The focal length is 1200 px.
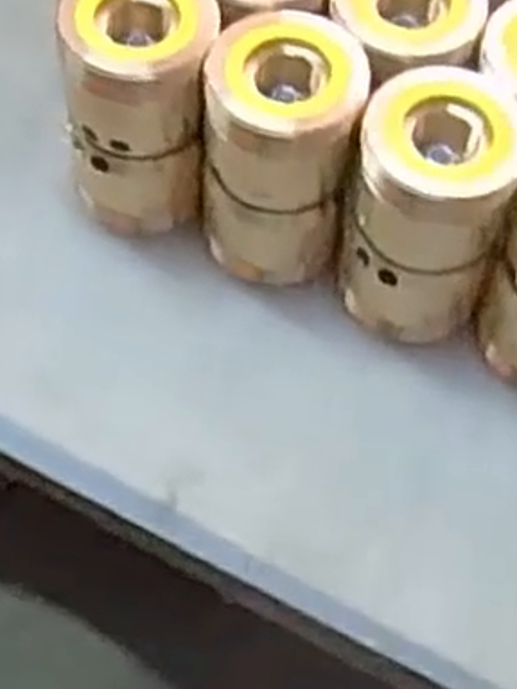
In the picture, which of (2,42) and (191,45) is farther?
(2,42)

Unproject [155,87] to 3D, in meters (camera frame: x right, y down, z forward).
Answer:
(-0.026, -0.064, 0.293)

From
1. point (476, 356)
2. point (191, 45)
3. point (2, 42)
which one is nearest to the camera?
point (191, 45)

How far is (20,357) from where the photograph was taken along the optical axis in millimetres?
334

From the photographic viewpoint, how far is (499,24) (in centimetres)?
30.3

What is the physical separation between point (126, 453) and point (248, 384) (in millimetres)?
37

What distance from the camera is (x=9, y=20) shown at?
0.39 metres

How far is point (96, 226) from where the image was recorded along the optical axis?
1.163 feet

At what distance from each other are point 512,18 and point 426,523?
13.2 cm

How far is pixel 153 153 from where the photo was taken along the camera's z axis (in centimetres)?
31.7

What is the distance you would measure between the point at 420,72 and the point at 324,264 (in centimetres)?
7.0

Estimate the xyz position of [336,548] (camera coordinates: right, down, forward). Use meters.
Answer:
(0.020, 0.050, 0.307)

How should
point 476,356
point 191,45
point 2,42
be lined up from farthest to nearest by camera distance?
point 2,42 → point 476,356 → point 191,45

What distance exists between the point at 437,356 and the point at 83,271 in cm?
10.4

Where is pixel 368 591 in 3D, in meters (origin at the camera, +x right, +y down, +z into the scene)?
(0.027, 0.060, 0.303)

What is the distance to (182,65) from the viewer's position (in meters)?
0.29

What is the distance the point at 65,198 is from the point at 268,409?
9.2cm

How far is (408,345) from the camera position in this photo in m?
0.34

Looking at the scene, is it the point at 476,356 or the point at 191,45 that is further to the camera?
the point at 476,356

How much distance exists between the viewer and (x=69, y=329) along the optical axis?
1.109ft

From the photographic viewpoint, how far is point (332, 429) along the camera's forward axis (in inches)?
12.60
